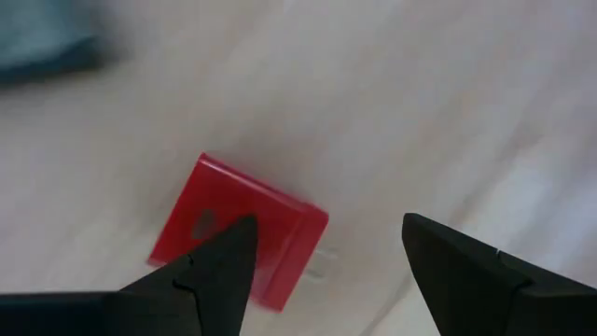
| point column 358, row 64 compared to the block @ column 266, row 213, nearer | The block @ column 266, row 213 |
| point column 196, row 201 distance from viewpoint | 116mm |
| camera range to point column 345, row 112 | 143mm |
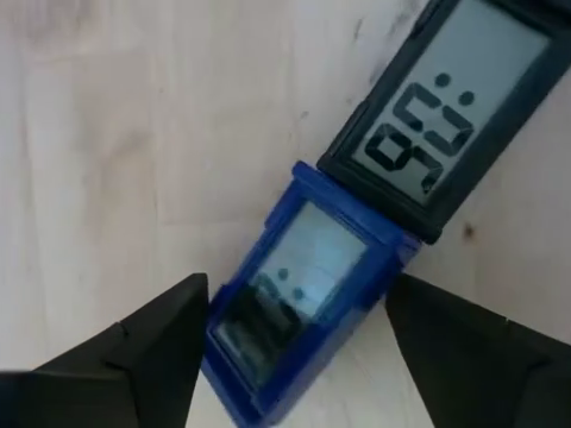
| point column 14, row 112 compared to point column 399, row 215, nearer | Point column 399, row 215 |
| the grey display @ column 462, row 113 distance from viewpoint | 92mm |
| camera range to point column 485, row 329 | 72mm |
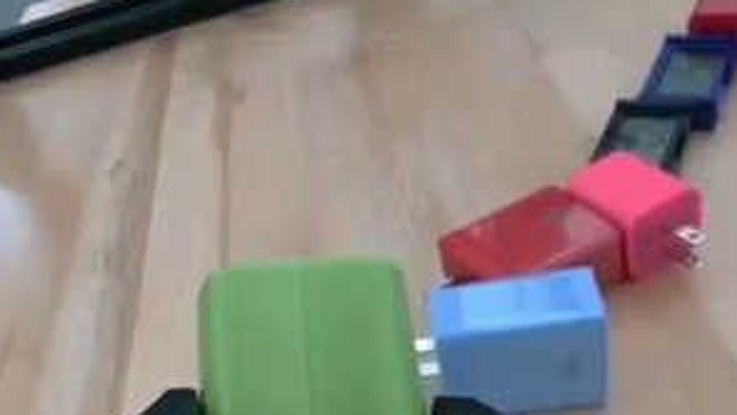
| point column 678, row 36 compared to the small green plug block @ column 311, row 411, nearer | The small green plug block @ column 311, row 411 |
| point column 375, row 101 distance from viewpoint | 499mm |
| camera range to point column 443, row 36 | 548mm |
